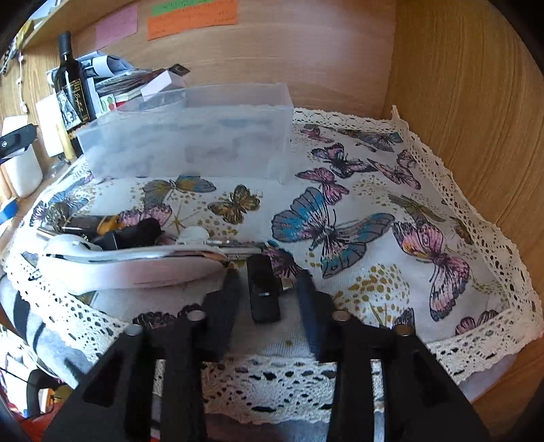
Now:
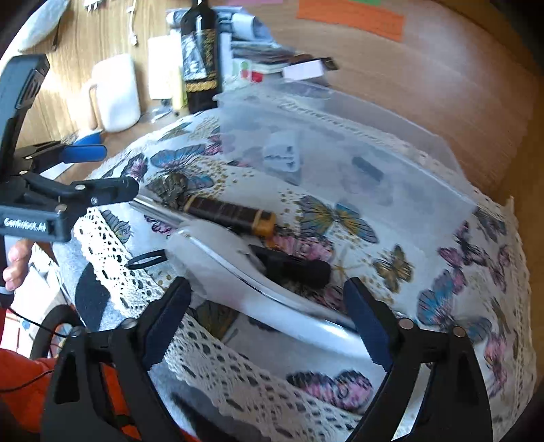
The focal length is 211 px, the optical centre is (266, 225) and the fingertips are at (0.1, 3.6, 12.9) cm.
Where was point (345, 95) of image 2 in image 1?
[191, 88]
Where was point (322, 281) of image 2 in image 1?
[153, 236]
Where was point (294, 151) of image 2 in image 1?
[145, 151]
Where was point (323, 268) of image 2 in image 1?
[149, 223]
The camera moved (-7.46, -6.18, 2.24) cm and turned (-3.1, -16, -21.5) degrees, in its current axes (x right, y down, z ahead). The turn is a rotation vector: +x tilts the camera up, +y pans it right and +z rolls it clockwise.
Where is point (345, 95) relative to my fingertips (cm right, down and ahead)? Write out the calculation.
Match in image 1: (191, 88)
Lens distortion: too large to triangulate
Estimated depth ≈ 23.5 cm
Right of the camera ≈ 10.9 cm
Down from the camera ≈ -18.0 cm
From the fingertips = (right, down, depth) − fingertips = (10.9, -18.0, 23.5) − (0.1, 3.6, 12.9) = (10.8, -21.6, 10.6) cm
Would the fingertips close on that exact spot? no
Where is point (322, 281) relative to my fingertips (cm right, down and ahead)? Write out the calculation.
Match in image 1: (153, 236)
Lens distortion: too large to triangulate
Estimated depth ≈ 12.8 cm
Right of the camera ≈ 3.6 cm
Down from the camera ≈ 3.6 cm
From the fingertips = (right, down, depth) − fingertips = (3.6, 3.6, 12.8) − (0.1, 3.6, 12.9) = (3.5, 0.0, -0.1) cm
Would the fingertips close on that exact spot? maybe
